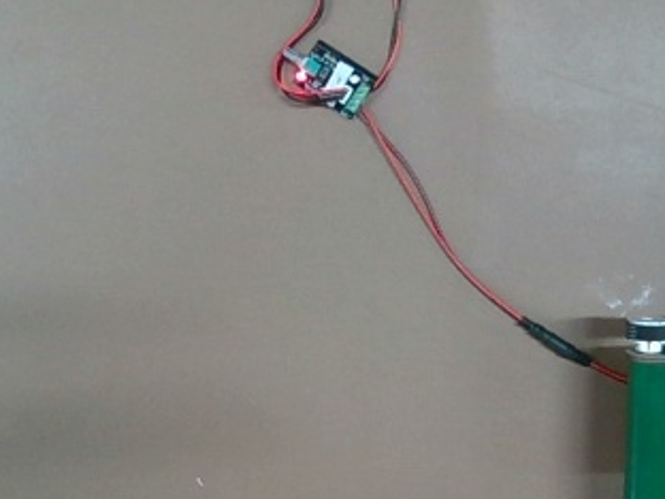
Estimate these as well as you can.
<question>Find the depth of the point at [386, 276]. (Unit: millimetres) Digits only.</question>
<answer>598</answer>
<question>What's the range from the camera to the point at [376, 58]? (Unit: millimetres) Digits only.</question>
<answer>585</answer>
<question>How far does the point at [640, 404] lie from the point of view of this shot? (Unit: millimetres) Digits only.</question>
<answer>535</answer>
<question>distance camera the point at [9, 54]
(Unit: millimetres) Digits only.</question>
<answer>588</answer>
